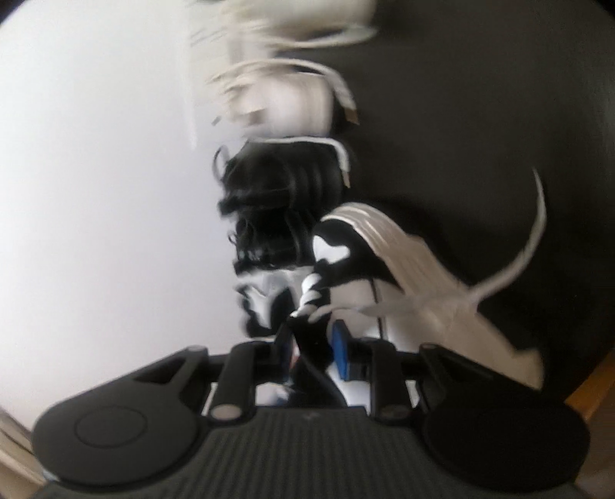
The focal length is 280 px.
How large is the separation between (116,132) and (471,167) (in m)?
0.535

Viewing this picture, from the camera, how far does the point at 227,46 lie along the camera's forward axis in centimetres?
37.4

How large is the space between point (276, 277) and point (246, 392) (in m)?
0.348

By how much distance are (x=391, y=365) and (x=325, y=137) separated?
29.8cm

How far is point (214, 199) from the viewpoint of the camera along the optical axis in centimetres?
54.3

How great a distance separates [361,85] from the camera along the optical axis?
23.1 centimetres

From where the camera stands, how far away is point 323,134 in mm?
312

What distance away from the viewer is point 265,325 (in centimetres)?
42.1

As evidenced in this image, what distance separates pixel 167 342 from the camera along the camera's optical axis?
27.46 inches

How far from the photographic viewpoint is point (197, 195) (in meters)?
0.529

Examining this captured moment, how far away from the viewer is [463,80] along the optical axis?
0.134m

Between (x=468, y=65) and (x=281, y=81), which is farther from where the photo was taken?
(x=281, y=81)

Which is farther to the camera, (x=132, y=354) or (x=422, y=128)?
(x=132, y=354)

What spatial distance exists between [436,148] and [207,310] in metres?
0.648

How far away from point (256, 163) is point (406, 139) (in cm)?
18.0

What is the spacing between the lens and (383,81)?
0.203 m

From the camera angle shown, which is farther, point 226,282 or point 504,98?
point 226,282

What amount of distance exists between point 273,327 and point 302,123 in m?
0.289

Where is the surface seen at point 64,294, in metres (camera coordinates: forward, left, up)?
(0.490, 0.584, -0.079)

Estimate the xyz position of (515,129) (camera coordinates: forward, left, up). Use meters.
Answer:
(0.116, -0.116, 0.075)

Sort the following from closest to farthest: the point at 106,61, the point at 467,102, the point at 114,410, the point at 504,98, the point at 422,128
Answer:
1. the point at 114,410
2. the point at 504,98
3. the point at 467,102
4. the point at 422,128
5. the point at 106,61

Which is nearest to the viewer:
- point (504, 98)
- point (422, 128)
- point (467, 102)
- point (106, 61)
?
point (504, 98)

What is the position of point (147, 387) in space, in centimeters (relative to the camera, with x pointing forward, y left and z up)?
(5.9, 4.1, -3.2)
